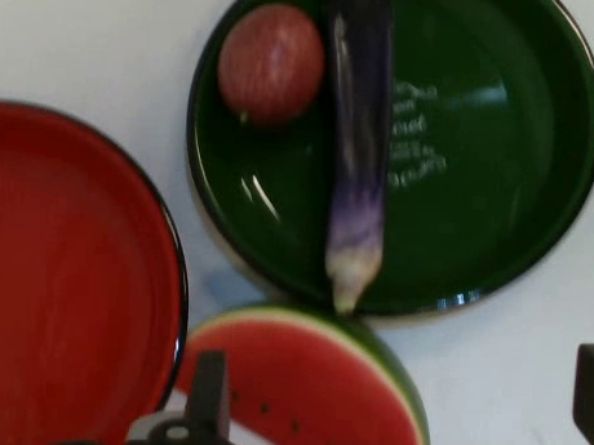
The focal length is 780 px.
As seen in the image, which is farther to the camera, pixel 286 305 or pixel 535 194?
pixel 535 194

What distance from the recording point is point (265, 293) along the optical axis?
44.1 cm

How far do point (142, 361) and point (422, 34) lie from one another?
25.3 cm

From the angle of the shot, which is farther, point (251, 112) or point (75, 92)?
point (75, 92)

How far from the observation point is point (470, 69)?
0.468 meters

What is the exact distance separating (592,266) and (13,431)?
328 mm

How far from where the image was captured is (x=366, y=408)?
0.379 m

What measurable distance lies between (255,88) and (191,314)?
0.431 ft

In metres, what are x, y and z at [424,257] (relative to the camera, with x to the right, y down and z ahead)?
(0.070, 0.019, 0.436)

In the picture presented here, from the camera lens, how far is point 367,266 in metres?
0.401

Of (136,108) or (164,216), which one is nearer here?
(164,216)

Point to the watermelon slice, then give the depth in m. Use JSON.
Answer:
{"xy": [318, 390], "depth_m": 0.385}

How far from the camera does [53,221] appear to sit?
45.8 cm

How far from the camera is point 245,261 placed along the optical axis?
1.386 feet

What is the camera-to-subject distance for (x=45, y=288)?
0.447 m

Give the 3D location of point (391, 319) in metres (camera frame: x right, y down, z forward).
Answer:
(0.052, 0.053, 0.431)

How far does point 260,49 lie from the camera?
41.7cm

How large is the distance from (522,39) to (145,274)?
0.839 feet
